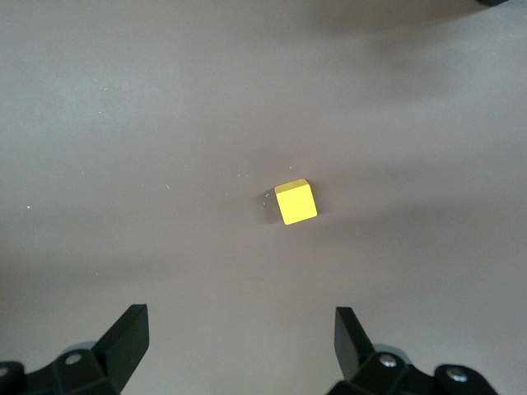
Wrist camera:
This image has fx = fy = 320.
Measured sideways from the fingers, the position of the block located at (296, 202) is 2.2 inches right.
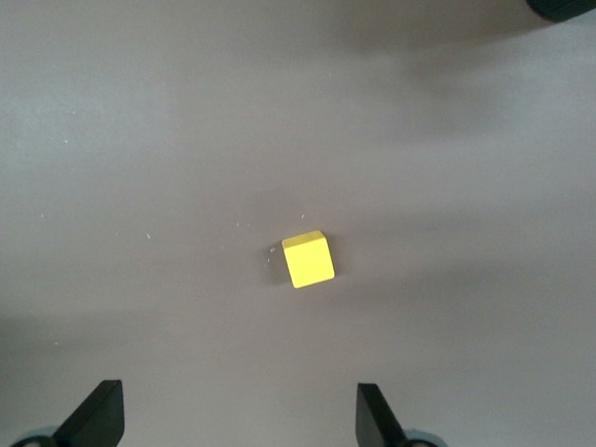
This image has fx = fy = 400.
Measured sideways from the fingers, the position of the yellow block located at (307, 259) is 2.2 inches right.
